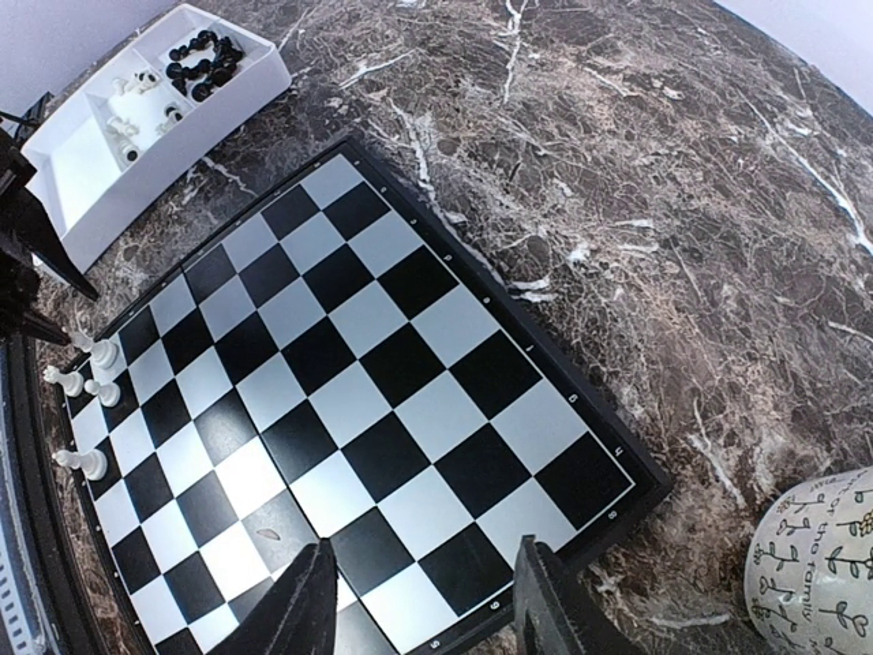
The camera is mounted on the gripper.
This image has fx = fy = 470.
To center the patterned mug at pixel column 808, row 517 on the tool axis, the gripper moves 0.15 m to the right and 0.04 m down.
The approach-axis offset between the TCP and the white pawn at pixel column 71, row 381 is 0.15 m.
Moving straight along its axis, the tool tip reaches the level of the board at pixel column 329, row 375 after 0.13 m.
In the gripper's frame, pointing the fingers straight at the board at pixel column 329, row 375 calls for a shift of 0.05 m to the left and 0.03 m down.
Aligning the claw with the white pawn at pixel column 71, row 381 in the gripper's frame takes 0.24 m to the left and 0.05 m down.
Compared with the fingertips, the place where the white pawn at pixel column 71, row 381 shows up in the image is higher.
